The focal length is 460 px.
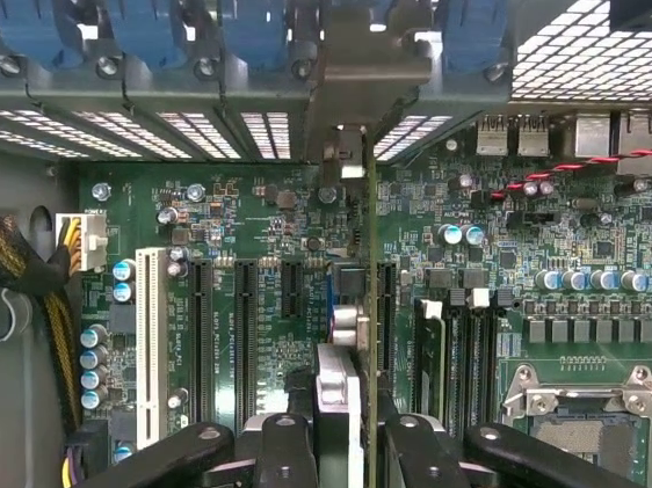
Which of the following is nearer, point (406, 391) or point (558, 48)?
point (558, 48)

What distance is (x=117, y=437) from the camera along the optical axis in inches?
7.88

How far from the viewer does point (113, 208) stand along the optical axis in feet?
0.654

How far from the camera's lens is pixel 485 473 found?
0.315 feet

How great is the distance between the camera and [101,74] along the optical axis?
0.302 feet

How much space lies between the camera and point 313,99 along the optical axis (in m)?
0.098

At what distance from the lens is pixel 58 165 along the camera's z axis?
190mm

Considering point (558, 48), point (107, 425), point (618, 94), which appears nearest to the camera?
point (558, 48)

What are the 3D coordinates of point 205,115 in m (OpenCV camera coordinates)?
(-0.030, -0.032, 0.111)

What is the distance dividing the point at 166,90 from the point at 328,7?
3.7cm

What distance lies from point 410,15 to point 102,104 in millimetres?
69

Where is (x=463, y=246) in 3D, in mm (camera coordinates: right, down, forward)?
(62, 1, 210)

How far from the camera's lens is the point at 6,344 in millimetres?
162

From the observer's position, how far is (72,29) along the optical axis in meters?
0.085

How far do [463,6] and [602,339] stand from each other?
18.3cm

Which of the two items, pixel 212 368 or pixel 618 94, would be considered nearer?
pixel 618 94

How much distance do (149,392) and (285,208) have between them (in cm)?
9.9

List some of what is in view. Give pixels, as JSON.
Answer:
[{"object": "gpu", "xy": [369, 301]}]
